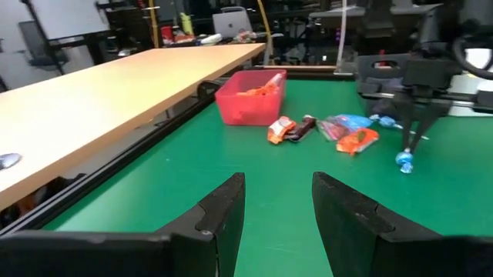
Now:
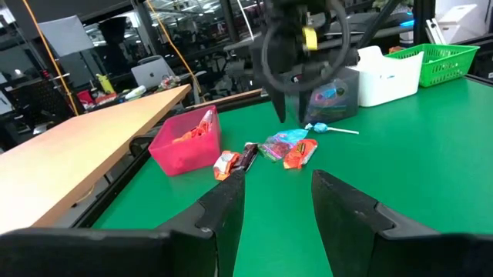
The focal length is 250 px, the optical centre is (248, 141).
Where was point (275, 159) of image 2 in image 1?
[329, 139]
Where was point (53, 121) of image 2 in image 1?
[137, 48]
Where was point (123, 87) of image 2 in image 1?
[201, 31]
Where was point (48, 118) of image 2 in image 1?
[133, 44]
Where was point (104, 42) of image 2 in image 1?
out of view
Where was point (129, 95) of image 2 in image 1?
[204, 40]
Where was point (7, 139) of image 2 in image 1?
[97, 55]
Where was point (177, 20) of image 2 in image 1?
out of view
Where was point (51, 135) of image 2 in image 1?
[131, 61]
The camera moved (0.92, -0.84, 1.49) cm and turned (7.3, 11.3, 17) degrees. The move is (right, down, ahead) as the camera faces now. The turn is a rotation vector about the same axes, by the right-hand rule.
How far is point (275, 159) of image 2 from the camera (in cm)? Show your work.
Match in image 1: (329, 139)
Lens distortion: small
With the camera's turn undone = (329, 139) rotated by (-7.3, -11.3, -17) degrees = (279, 154)
Disparity in y = 154 − 159 = -5 px, too small to triangulate
Depth by eye ≈ 43.4 cm
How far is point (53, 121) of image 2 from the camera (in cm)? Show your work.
Match in image 1: (137, 48)
Lens distortion: small
With the camera's turn undone = (137, 48) rotated by (-7.3, -11.3, -17) degrees = (56, 120)
Disparity in x = 56 − 53 = 3 px, too small to triangulate
Depth by eye ≈ 206.7 cm
